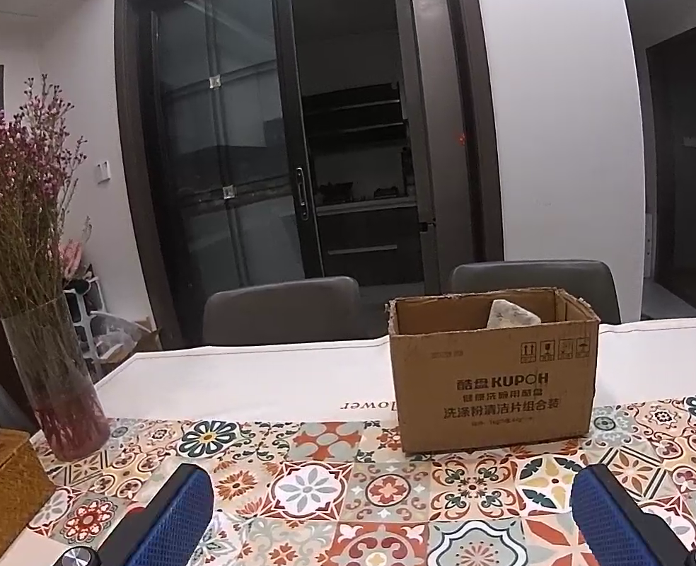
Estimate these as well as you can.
Pick the farther one: the table at <325, 380> or the vase at <56, 387>. Reply in plain English.
Answer: Between the table at <325, 380> and the vase at <56, 387>, the greater distance from the camera belongs to the table.
Could you estimate how far the spot at <152, 233> is from the camera? (in m) No need to be exact. Reply in plain English.
Answer: The spot at <152, 233> has a depth from the camera of 1.9 m.
From where the camera stands, is the spot at <329, 62> or the spot at <341, 555> closer? Reply in plain English.
Answer: The nearer to the camera, of the spot at <329, 62> and the spot at <341, 555>, is the spot at <341, 555>.
Where along the depth axis is the spot at <143, 323>, counting from the camera? (in m) No need to be exact. Reply in plain English.
Answer: The depth of the spot at <143, 323> is 1.9 m.
the depth at the spot at <657, 216>? (in m) No need to be exact. Reply in plain English.
Answer: From the viewpoint of this photo, the spot at <657, 216> is 3.1 m away.
Depth-wise, how much farther is the spot at <477, 126> than the spot at <436, 320>? (in m) No need to be exact. Reply in plain English.
Answer: The additional distance from the camera to the spot at <477, 126>, beyond the spot at <436, 320>, is 0.9 m.
